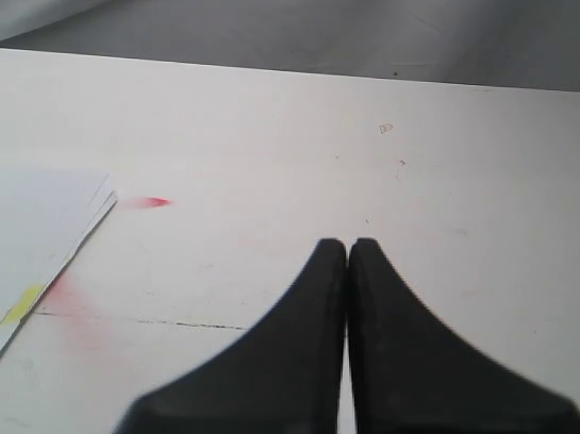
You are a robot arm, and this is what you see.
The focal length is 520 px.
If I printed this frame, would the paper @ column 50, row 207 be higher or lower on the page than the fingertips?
Higher.

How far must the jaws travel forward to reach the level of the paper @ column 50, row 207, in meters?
0.275 meters.

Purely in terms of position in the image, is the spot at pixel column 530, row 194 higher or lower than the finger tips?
Higher.

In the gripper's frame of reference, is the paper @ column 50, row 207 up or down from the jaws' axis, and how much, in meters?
Down: 0.108 meters.

